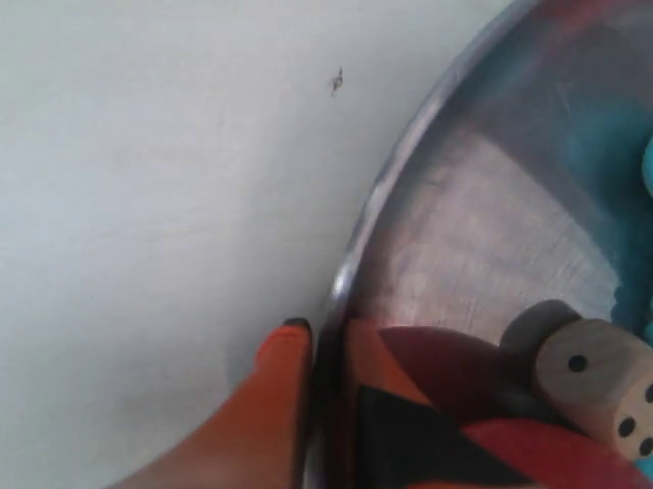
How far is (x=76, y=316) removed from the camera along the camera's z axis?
12.6cm

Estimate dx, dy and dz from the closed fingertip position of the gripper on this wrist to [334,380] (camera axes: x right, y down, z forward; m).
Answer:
(0.000, 0.003, -0.009)

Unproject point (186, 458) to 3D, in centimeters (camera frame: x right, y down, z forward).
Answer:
(-1.8, 3.0, 6.4)

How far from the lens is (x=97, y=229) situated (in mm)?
127

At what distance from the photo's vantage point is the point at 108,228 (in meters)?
0.127

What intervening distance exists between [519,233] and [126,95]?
0.108 metres

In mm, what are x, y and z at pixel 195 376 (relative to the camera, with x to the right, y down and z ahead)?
(-35, 41, 135)

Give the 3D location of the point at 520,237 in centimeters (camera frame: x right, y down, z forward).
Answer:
(5.2, 0.4, 13.5)

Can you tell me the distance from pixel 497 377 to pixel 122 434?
0.328 ft

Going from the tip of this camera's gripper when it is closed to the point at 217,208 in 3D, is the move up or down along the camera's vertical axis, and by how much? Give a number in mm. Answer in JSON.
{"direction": "up", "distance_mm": 36}

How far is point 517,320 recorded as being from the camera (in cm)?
13.9

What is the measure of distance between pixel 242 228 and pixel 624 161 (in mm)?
108

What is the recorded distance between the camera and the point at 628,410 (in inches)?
4.72

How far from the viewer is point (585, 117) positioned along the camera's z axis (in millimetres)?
136

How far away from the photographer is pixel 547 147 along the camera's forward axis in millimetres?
134

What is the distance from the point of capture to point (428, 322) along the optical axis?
0.424ft

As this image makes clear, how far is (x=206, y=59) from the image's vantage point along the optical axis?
0.135 metres

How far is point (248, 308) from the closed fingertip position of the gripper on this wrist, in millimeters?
31

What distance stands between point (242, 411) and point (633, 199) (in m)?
0.126

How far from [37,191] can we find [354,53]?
9.3cm

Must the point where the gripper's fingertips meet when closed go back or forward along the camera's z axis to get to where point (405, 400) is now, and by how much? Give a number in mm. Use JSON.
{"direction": "back", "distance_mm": 38}

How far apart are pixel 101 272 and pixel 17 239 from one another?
20 millimetres
